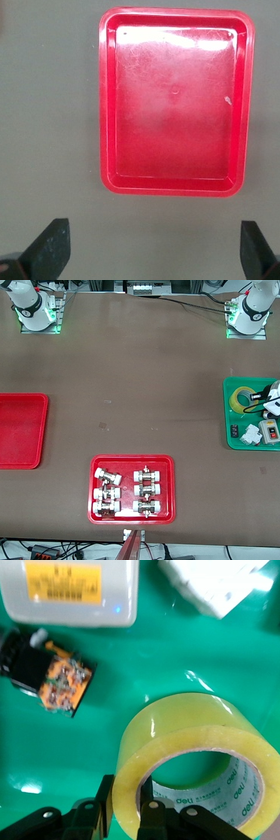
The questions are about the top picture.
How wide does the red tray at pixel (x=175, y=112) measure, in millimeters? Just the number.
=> 263
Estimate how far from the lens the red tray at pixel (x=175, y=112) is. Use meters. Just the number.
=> 0.543
